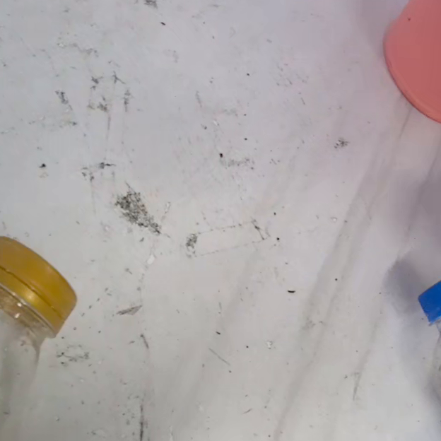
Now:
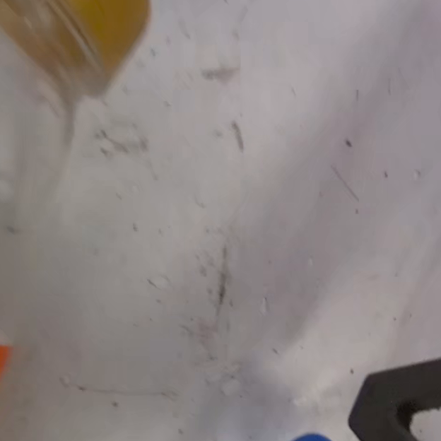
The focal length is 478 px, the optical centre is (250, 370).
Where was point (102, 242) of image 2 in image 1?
[62, 414]
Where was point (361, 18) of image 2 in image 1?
[217, 264]
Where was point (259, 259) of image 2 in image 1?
[165, 410]
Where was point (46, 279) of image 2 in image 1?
[28, 439]
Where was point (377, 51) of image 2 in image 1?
[230, 280]
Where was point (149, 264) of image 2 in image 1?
[92, 423]
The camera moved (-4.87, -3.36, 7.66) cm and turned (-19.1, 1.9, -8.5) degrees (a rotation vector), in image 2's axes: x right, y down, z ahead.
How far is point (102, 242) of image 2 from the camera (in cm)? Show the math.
In image 1: (62, 414)
Lens distortion: small, but non-square pixels can throw off triangulation
Estimated depth ≈ 13.0 cm
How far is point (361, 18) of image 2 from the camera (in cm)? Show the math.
In image 1: (217, 264)
Lens distortion: small, but non-square pixels can throw off triangulation
Estimated depth ≈ 15.6 cm
